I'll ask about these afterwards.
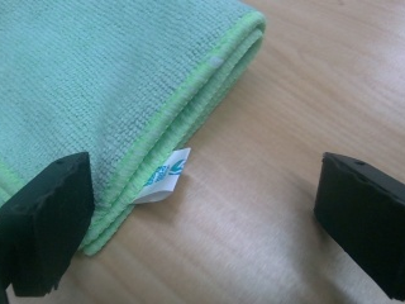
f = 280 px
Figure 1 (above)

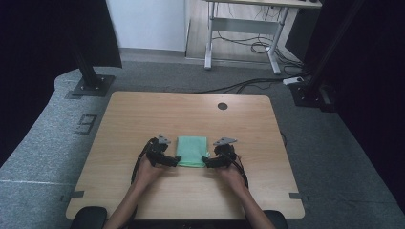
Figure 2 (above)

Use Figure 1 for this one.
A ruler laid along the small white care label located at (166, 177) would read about 1 inch.
